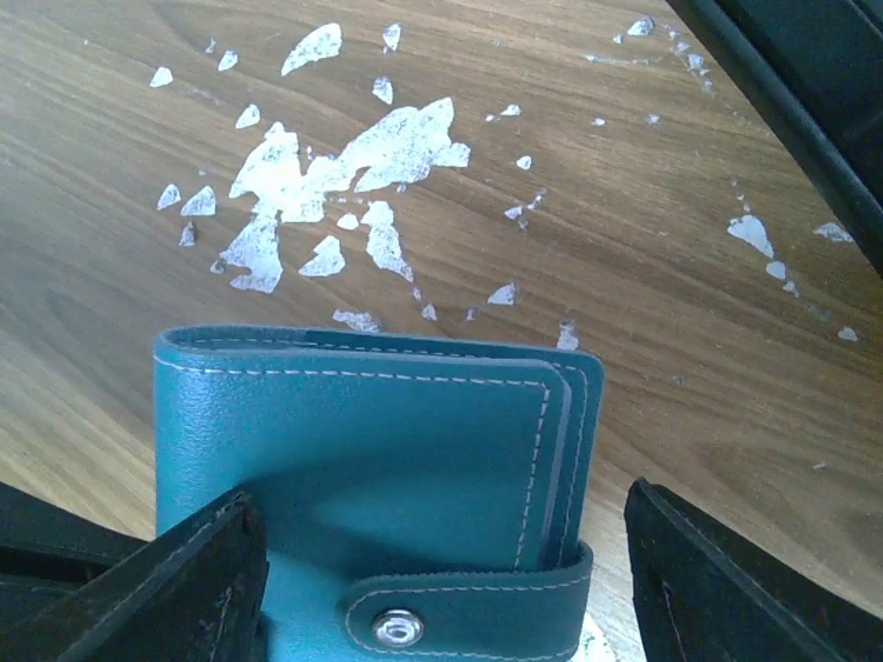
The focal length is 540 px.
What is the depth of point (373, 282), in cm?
18.3
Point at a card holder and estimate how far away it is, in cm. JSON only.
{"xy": [411, 468], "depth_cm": 9.1}
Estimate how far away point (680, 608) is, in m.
0.08
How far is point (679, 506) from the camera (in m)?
0.08
